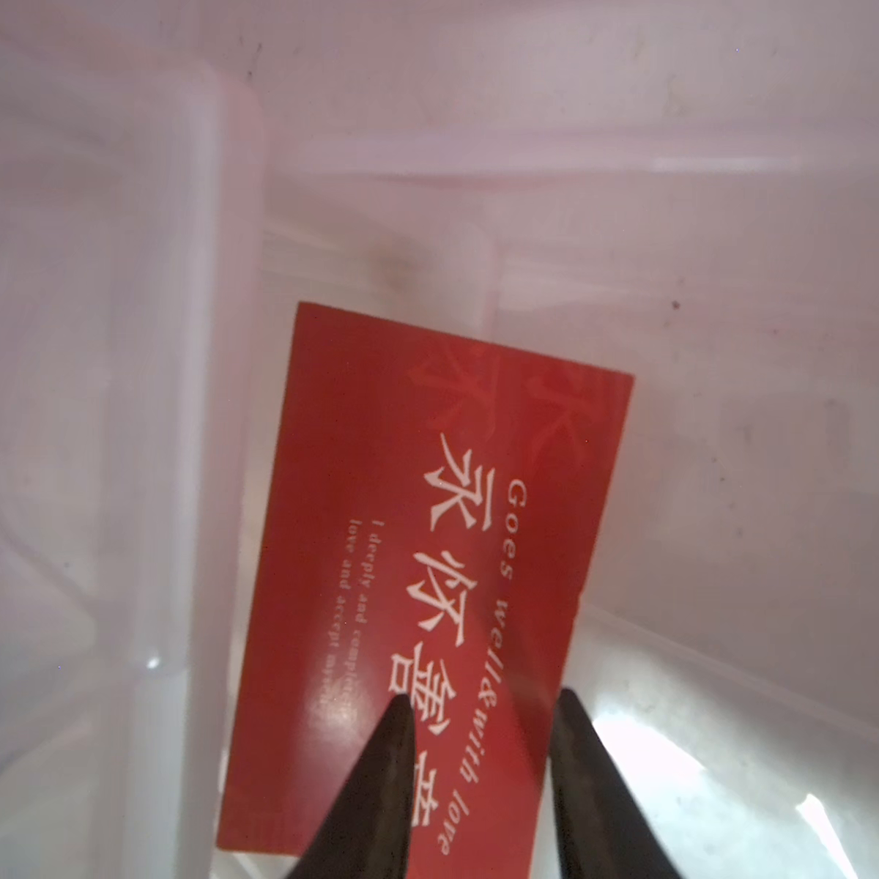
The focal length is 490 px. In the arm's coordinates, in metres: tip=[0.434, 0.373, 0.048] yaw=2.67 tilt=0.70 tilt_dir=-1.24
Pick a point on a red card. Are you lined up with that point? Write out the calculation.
Red card: pixel (447, 441)
Going straight down, the gripper lands at: (488, 719)
Offset right in the picture ≈ -0.005 m
Offset up in the picture ≈ 0.050 m
Picture right, in the arm's axes = (cos(yaw), sin(yaw)) = (cos(2.67), sin(2.67)) = (-0.891, 0.454)
Picture up, in the arm's axes = (-sin(yaw), cos(yaw)) = (-0.454, -0.891)
Move = offset right × picture right + offset up × picture up = -0.005 × (-0.891, 0.454) + 0.050 × (-0.454, -0.891) = (-0.018, -0.047) m
New position = tip + move = (0.434, 0.373) + (-0.018, -0.047) = (0.416, 0.326) m
Length of the move = √((-0.018)² + (-0.047)²) = 0.050 m
Lined up (within 0.02 m)? 0.050 ≥ 0.02, so no
